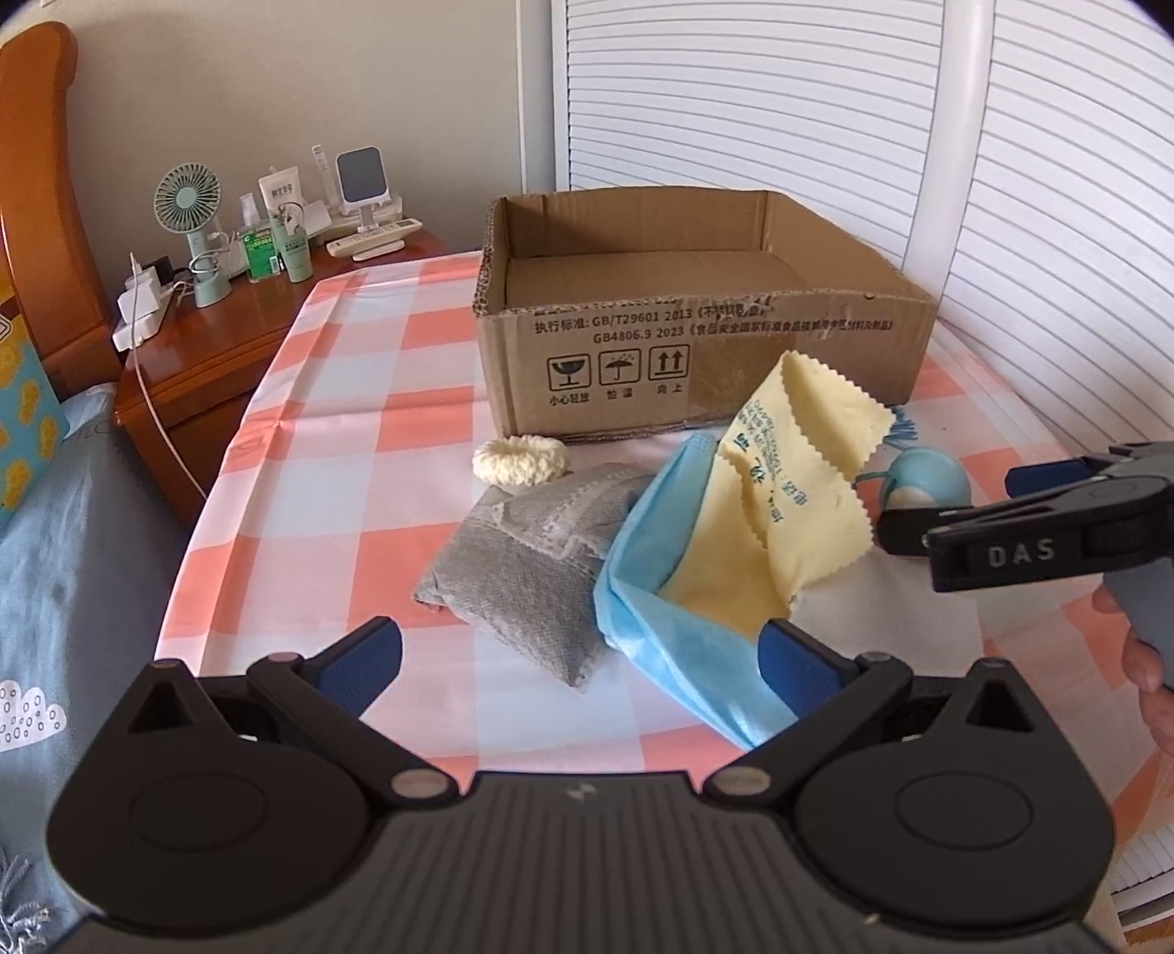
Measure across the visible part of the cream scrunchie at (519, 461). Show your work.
Physical size ≈ 4.5 cm
Edge pixels: (473, 470), (568, 457)
Size in the image = √((568 - 473)² + (470 - 457)²) = 96 px
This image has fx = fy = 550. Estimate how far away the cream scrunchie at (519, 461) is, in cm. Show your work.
Depth = focal length · physical size / size in the image = 550 · 4.5 / 96 = 25.8 cm
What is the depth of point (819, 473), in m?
0.176
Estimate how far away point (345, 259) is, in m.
0.659
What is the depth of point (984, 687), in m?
0.071
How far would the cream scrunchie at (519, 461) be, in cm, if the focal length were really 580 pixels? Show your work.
Depth = focal length · physical size / size in the image = 580 · 4.5 / 96 = 27.2 cm
